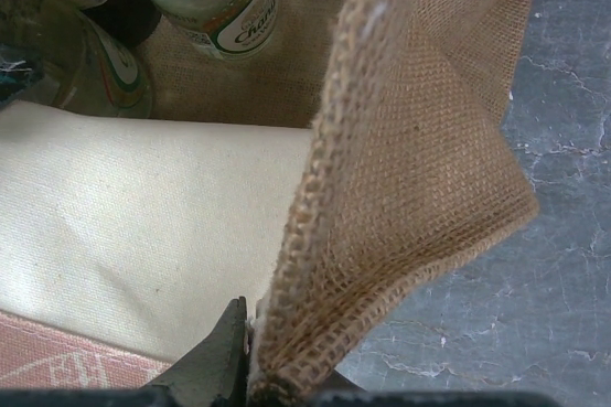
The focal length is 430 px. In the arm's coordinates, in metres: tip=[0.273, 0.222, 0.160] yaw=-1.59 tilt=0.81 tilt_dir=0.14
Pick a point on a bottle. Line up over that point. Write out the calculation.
Bottle: at (95, 76)
Going straight down, the gripper lands at: (288, 269)
Error right in the image ≈ -0.091 m
Error up in the image ≈ 0.104 m
Image right, in the arm's axes = (cos(yaw), sin(yaw)) = (cos(-1.59), sin(-1.59)) = (-0.019, -1.000)
Image up, in the arm's axes = (-sin(yaw), cos(yaw)) = (1.000, -0.019)
Move = error right × image right + error up × image up = -0.091 × (-0.019, -1.000) + 0.104 × (1.000, -0.019) = (0.106, 0.089) m
New position = tip + move = (0.273, 0.222) + (0.106, 0.089) = (0.379, 0.311) m
Length of the move = √(0.106² + 0.089²) = 0.138 m
Lined up before the move (within 0.02 m)? 0.138 ≥ 0.02, so no
